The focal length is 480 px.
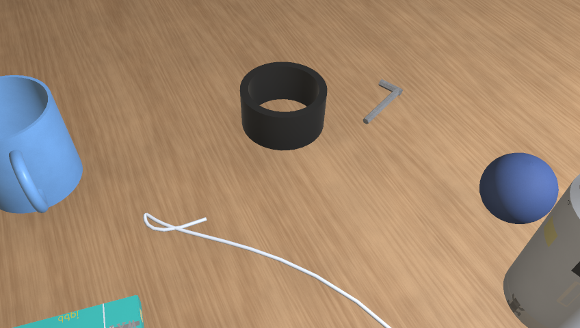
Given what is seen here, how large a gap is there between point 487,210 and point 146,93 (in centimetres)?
40.1

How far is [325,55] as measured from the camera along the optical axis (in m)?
0.64

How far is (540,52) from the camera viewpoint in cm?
65.4

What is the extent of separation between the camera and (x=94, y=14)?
2.252 feet

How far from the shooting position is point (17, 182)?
423 mm

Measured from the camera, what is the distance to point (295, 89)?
56.0 cm

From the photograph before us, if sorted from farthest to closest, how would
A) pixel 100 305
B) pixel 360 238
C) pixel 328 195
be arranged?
pixel 328 195
pixel 360 238
pixel 100 305

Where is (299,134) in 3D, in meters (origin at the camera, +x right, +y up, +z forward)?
(0.010, 0.031, 0.505)

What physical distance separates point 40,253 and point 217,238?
0.511 feet

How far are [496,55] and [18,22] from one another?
25.91 inches

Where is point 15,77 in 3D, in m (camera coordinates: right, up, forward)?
(-0.253, 0.080, 0.442)

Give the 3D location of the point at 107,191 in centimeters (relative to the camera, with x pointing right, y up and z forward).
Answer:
(-18.0, -2.7, 47.4)

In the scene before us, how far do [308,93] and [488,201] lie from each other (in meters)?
0.23

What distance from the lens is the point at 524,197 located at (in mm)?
417

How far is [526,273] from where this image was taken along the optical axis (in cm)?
36.9

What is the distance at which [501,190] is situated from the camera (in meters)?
0.43

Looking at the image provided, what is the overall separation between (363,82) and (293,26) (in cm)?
14.9

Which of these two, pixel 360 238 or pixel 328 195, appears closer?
pixel 360 238

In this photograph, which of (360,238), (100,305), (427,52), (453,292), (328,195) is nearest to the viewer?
(100,305)

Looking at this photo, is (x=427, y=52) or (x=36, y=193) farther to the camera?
(x=427, y=52)

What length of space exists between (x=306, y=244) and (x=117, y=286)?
0.547ft

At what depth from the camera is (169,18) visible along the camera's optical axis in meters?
0.69
